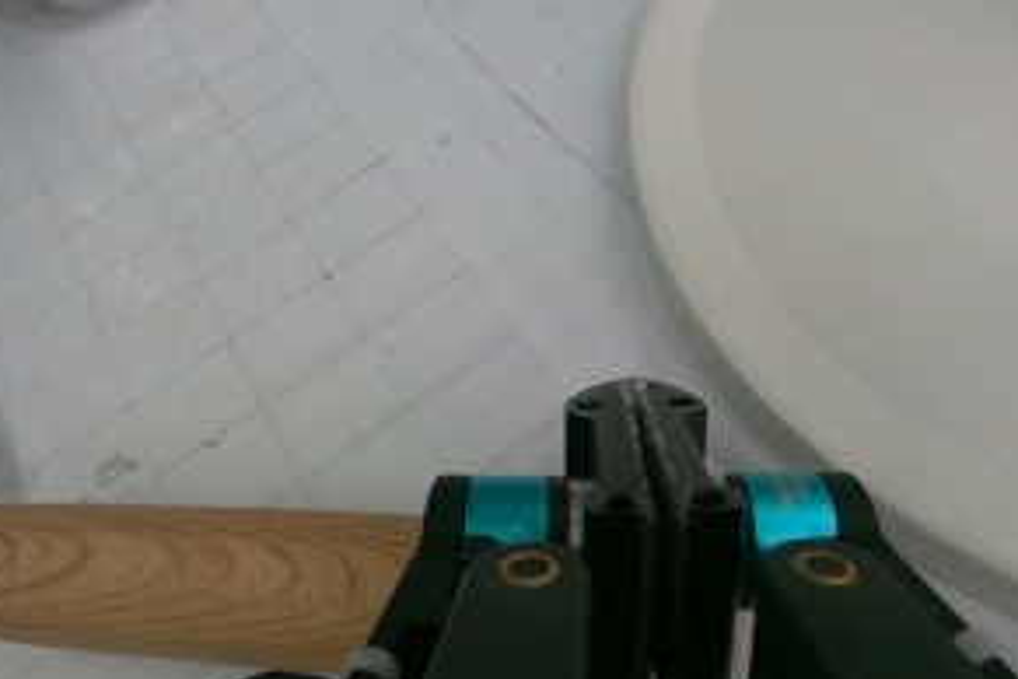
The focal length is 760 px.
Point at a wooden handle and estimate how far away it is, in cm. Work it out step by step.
Pixel: (253, 586)
Edges: (165, 655), (173, 508)
Size in pixels = sqrt((173 - 165)**2 + (655 - 508)**2) = 147 px
Actual size ~ 2.2 cm
Depth = focal length * actual size / size in pixels = 760 * 2.2 / 147 = 11.4 cm
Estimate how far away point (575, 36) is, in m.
0.172
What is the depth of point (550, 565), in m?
0.068
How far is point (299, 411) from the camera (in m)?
0.144
